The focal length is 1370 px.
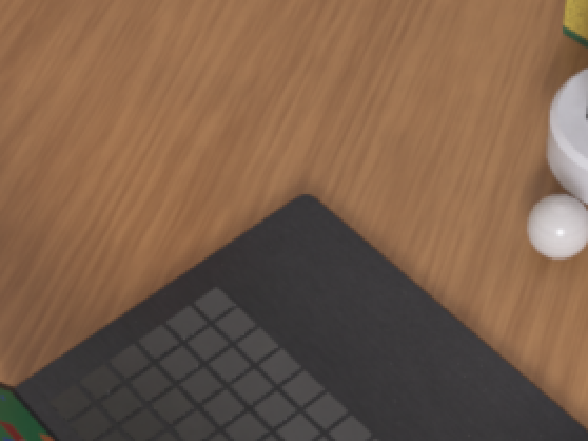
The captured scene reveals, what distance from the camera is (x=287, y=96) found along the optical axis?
0.876 m

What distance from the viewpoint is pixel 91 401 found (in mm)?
723

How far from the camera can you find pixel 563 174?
31.42 inches

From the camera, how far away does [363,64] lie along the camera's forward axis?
0.890 m

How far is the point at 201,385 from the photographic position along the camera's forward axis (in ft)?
2.373
